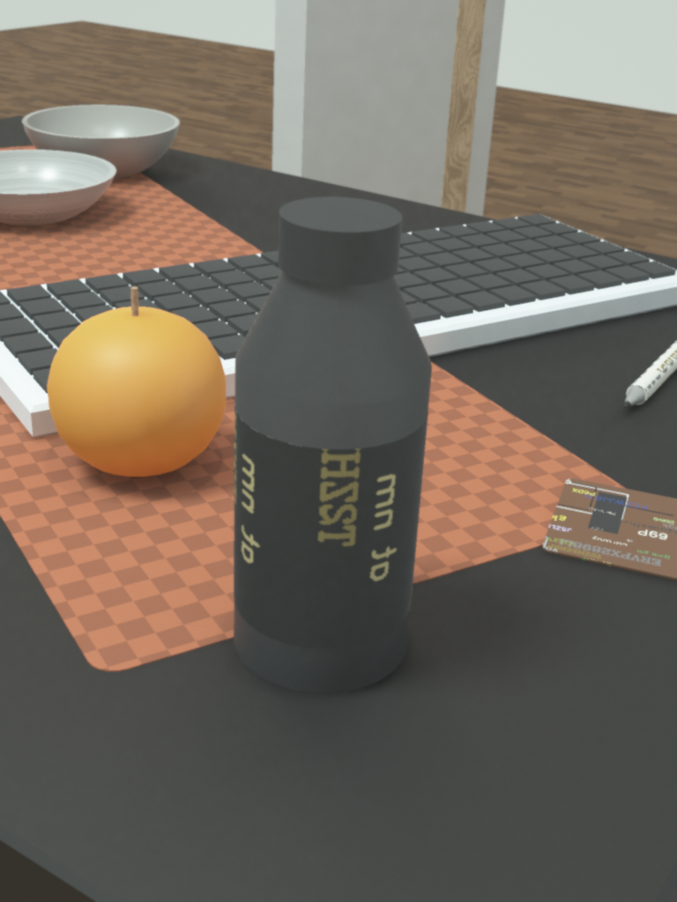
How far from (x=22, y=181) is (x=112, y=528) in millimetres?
409

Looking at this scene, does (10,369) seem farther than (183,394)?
Yes

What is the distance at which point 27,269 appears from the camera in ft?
2.01

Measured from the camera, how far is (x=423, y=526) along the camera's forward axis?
399mm

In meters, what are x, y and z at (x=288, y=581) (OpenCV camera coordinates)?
(-0.013, 0.034, 0.303)

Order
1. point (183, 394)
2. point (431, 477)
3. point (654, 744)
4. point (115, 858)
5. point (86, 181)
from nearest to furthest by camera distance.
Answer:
point (115, 858) < point (654, 744) < point (183, 394) < point (431, 477) < point (86, 181)

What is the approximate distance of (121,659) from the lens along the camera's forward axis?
32.7 centimetres

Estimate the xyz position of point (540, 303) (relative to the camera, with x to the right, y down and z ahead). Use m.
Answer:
(0.098, -0.071, 0.561)

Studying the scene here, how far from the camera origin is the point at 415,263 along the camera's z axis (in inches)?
23.48

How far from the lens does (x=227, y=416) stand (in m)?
0.47

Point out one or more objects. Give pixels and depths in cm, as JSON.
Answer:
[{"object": "bowl", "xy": [105, 124], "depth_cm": 82.8}]

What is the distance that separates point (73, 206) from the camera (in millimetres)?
667

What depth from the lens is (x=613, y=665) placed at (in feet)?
1.10

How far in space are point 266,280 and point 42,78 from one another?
4.67 meters

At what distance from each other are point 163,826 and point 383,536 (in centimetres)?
8.9

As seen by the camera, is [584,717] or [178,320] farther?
[178,320]

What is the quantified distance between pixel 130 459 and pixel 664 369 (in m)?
0.25

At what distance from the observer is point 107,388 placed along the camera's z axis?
0.39 metres
